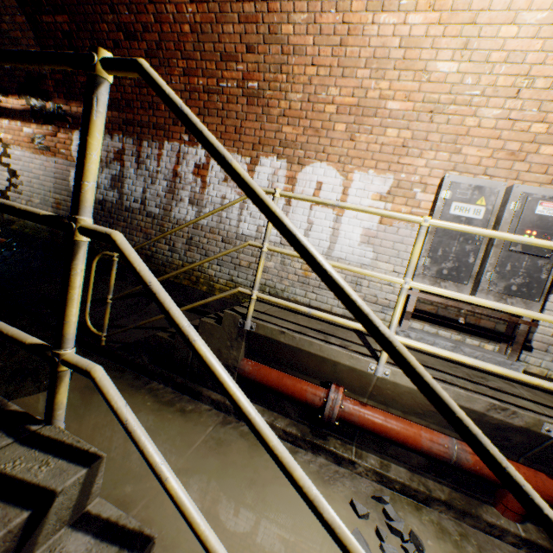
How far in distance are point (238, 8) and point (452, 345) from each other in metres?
4.59

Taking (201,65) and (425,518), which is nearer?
(425,518)

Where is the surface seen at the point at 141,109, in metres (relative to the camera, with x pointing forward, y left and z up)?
(4.42, 2.16, 2.67)

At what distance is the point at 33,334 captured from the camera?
10.7 feet

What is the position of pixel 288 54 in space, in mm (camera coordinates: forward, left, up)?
(3326, -140, 2666)

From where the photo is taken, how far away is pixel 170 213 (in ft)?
14.9

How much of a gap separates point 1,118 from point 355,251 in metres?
7.40

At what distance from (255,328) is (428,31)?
134 inches

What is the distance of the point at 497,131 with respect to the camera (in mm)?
2967

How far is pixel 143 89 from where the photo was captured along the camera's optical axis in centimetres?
428

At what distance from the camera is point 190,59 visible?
379 centimetres

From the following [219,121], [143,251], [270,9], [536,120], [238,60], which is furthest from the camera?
[143,251]

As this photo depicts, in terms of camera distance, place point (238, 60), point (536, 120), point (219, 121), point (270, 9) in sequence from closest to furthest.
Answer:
point (536, 120), point (270, 9), point (238, 60), point (219, 121)

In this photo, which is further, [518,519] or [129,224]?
[129,224]

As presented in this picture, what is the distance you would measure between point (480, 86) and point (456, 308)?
7.77 feet

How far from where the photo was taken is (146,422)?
2412mm

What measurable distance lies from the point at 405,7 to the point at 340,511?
446cm

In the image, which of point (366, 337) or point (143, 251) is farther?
point (143, 251)

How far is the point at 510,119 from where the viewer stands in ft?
9.48

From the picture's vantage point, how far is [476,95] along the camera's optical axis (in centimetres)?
290

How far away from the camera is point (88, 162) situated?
2.84ft

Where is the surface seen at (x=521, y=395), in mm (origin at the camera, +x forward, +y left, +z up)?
(2389, -2116, -1026)

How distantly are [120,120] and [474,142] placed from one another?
5170mm
